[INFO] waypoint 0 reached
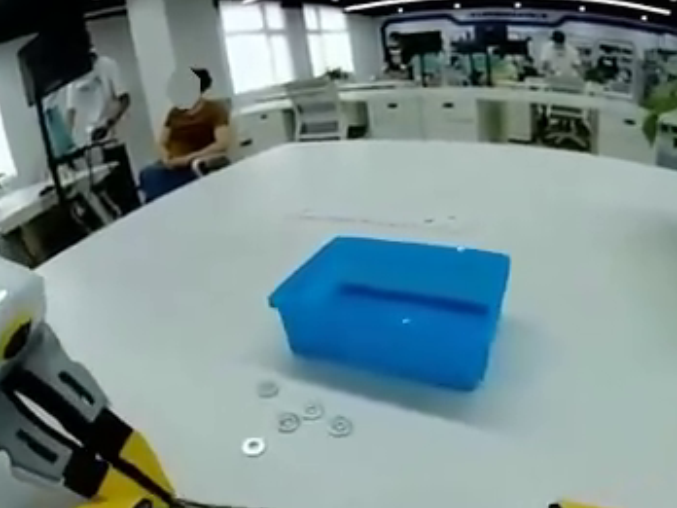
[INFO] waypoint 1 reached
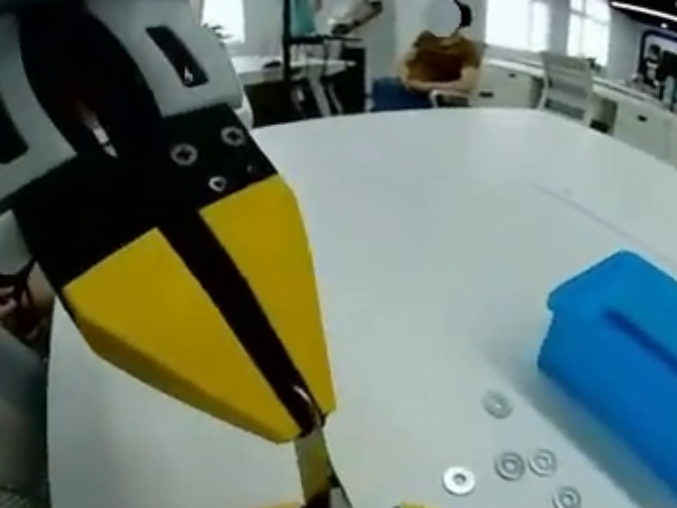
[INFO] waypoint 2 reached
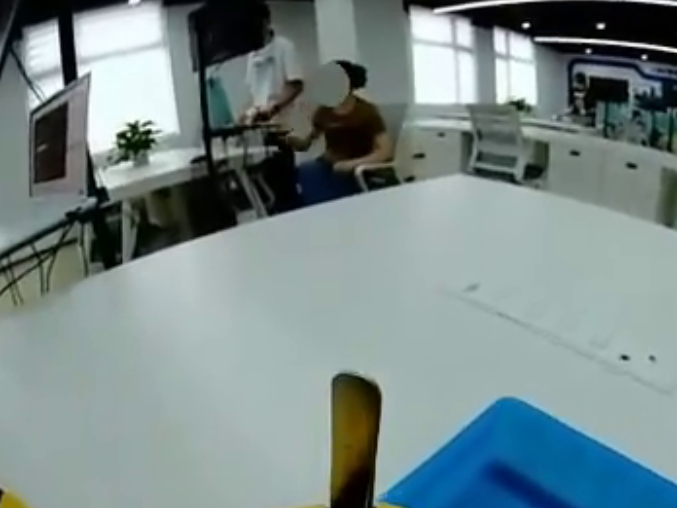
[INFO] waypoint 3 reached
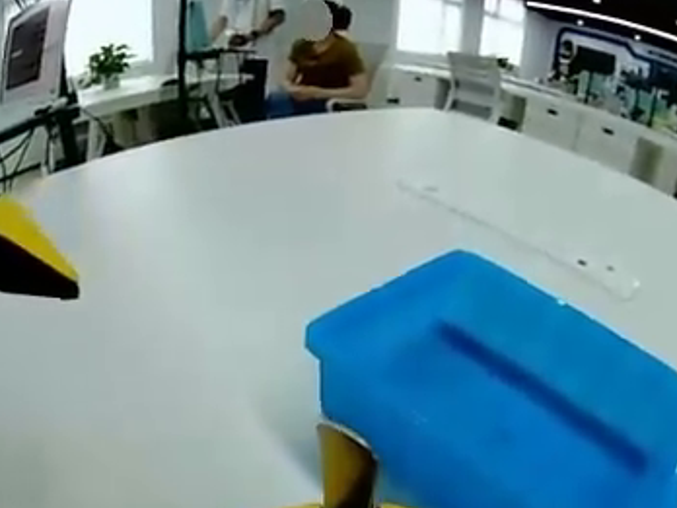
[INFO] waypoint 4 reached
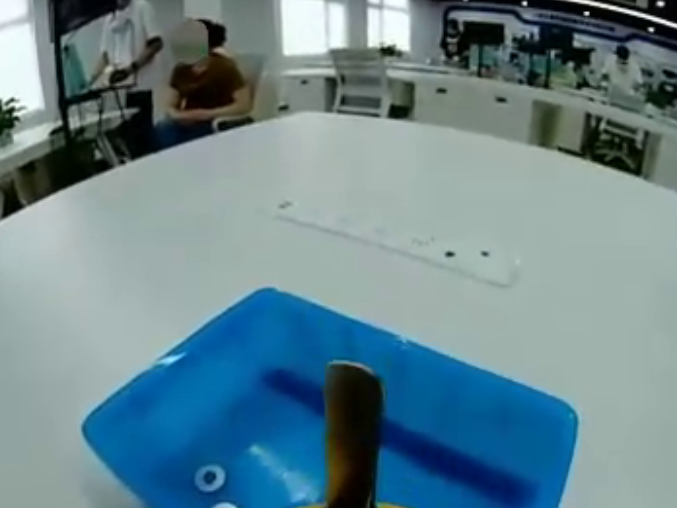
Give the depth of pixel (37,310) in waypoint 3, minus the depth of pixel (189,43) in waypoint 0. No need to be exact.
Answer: -3173 millimeters
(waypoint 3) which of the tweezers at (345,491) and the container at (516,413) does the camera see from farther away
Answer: The container
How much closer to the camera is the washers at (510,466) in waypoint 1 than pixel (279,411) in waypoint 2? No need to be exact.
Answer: 127 millimeters
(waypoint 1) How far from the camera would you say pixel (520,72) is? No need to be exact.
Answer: 2582 millimeters
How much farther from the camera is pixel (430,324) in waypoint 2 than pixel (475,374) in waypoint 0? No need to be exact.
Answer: 147 millimeters
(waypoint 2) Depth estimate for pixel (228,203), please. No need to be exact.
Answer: 2117 millimeters
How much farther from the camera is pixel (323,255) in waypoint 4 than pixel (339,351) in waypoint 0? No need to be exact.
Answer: 53 millimeters
